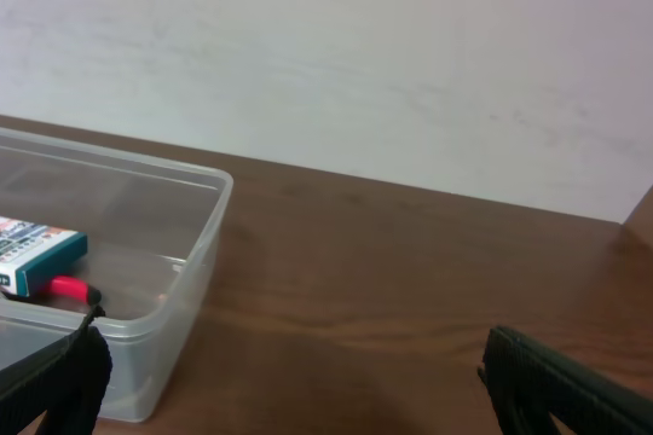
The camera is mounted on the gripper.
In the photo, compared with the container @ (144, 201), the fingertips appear lower.
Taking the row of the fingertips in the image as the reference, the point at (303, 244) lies above it.
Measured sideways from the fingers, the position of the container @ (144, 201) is 5.3 in left.
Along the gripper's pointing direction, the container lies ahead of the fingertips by 9.9 in.
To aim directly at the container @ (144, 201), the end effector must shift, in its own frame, down.
